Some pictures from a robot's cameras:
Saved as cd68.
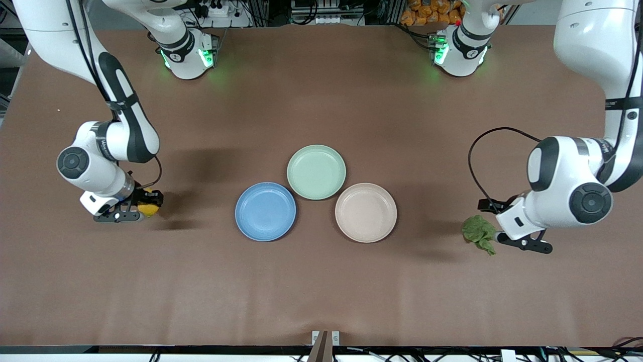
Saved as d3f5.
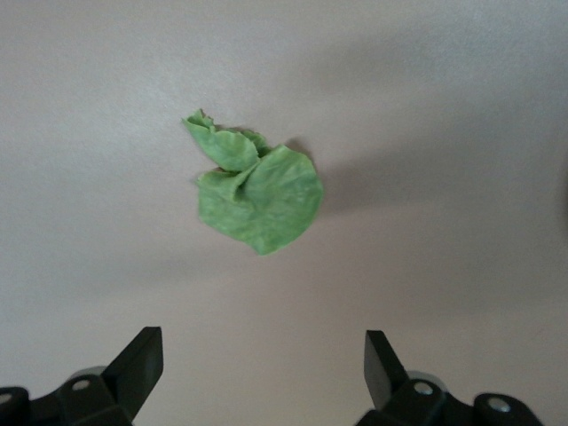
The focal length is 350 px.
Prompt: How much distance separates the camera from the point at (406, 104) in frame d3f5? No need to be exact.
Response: 27 cm.

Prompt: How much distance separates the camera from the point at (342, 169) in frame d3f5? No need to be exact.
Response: The point at (342, 169) in frame d3f5 sits about 28 cm away.

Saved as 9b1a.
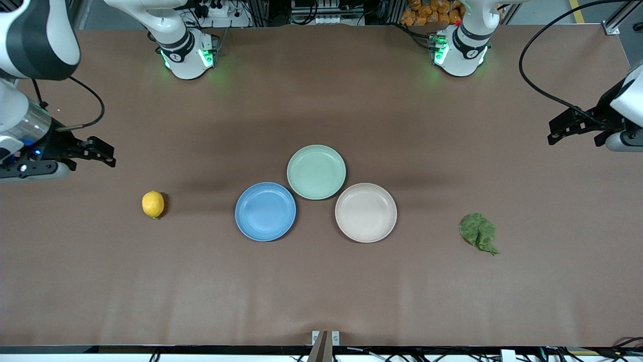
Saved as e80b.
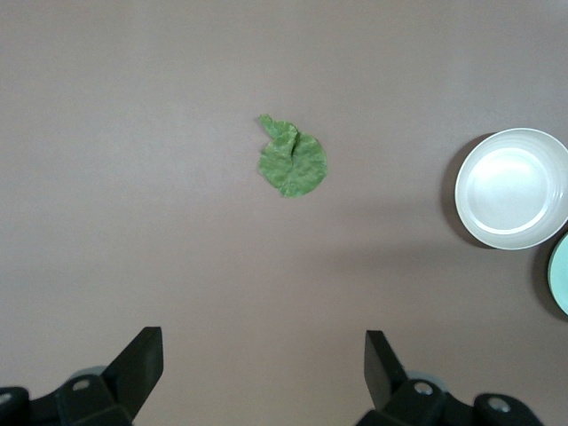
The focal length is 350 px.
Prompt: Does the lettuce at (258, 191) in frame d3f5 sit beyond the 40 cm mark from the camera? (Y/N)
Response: N.

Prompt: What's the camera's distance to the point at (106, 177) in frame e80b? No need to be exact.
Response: Approximately 59 cm.

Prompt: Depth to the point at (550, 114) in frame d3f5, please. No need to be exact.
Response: About 27 cm.

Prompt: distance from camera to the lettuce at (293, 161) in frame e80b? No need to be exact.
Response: I'd say 58 cm.

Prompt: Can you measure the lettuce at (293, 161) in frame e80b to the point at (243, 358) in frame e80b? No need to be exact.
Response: 36 cm

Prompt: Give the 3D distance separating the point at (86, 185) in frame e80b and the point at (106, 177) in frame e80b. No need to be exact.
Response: That's roughly 4 cm.

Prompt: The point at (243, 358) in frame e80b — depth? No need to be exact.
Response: The point at (243, 358) in frame e80b sits about 62 cm away.

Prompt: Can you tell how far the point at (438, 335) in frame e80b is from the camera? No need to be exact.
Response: Looks like 61 cm.

